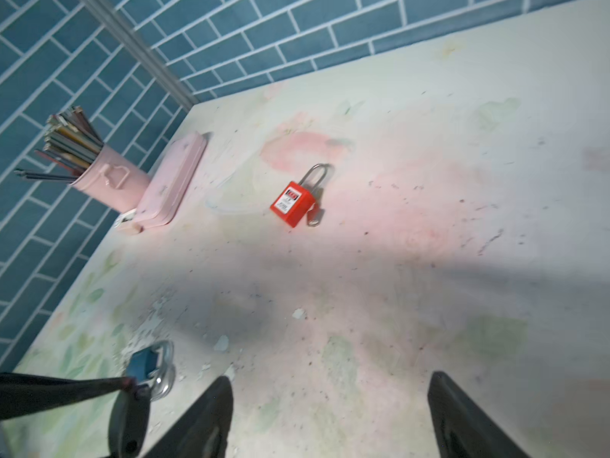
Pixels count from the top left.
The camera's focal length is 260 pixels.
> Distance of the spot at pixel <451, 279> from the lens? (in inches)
Approx. 8.0 inches.
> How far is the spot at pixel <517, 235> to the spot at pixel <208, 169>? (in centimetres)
Approx. 49.8 centimetres.
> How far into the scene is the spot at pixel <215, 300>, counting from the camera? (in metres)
Approx. 0.337 metres.
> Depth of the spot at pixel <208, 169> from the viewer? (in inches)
Approx. 20.6 inches.
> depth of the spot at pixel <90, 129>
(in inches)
Approx. 19.4 inches.
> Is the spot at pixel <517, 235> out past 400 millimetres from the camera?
Nope.
